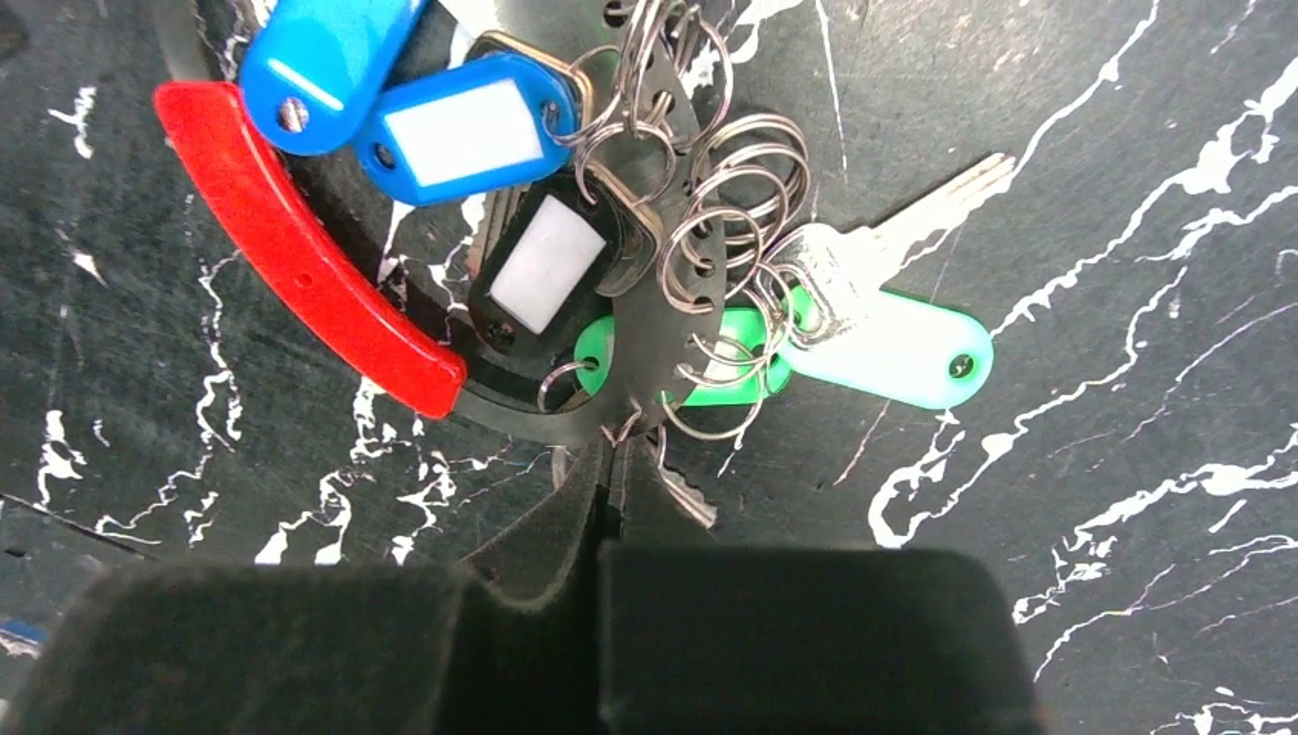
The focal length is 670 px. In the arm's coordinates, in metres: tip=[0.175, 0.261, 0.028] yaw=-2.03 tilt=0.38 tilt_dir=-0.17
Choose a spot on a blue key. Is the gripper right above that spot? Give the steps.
Blue key: at (452, 141)
Where the gripper would land: (624, 414)
Gap right in the picture ~ -0.030 m
Gap up in the picture ~ 0.067 m
Picture right, in the arm's axes = (cos(yaw), sin(yaw)) = (cos(-2.03), sin(-2.03)) = (-0.443, -0.896)
Picture up, in the arm's axes = (-sin(yaw), cos(yaw)) = (0.896, -0.443)
Move = gap right * picture right + gap up * picture up = -0.030 * (-0.443, -0.896) + 0.067 * (0.896, -0.443) = (0.073, -0.003) m
New position = tip + move = (0.175, 0.261) + (0.073, -0.003) = (0.248, 0.258) m
Length of the move = sqrt(0.073**2 + (-0.003)**2) = 0.073 m
Lined up (within 0.02 m)? 0.073 >= 0.02, so no
